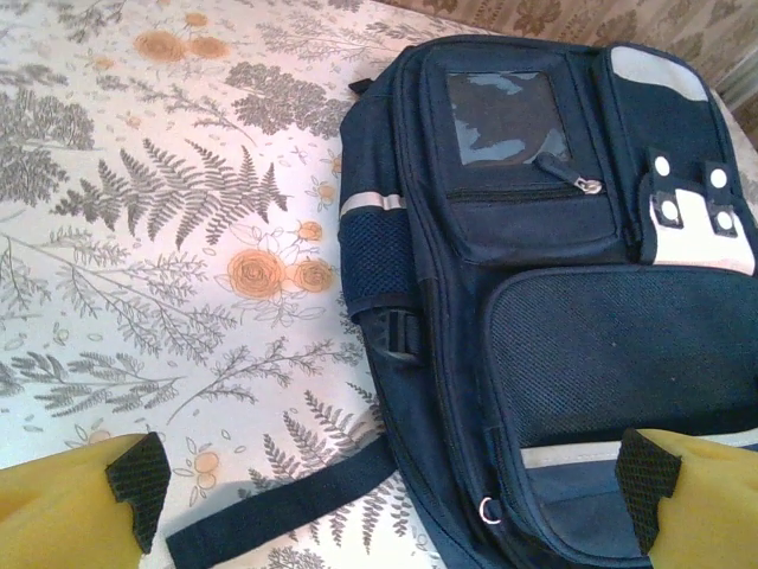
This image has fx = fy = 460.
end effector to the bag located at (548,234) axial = 0.20 metres
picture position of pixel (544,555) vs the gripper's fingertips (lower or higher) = Lower
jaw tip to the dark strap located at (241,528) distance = 0.20 metres
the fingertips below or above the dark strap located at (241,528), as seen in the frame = Above
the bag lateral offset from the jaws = Right by 0.10 metres
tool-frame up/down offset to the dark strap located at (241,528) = Down by 0.16 metres
